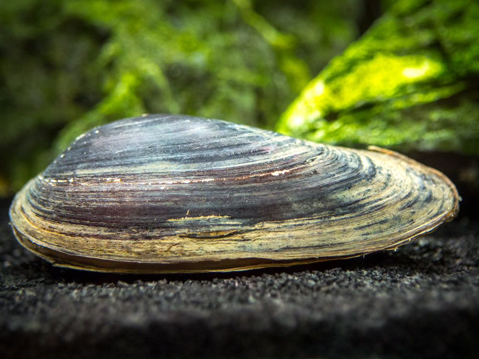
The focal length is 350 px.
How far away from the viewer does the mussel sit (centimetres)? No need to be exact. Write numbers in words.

Six centimetres

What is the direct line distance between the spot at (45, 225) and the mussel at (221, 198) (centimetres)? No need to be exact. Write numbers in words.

Three centimetres

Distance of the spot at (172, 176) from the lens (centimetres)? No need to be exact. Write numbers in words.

Six centimetres

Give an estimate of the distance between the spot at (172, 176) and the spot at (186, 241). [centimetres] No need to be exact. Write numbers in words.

One centimetre

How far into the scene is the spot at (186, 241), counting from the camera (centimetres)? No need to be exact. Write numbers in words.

Five centimetres

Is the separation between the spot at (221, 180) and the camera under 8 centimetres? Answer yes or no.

Yes

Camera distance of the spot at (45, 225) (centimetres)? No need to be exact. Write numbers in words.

Six centimetres

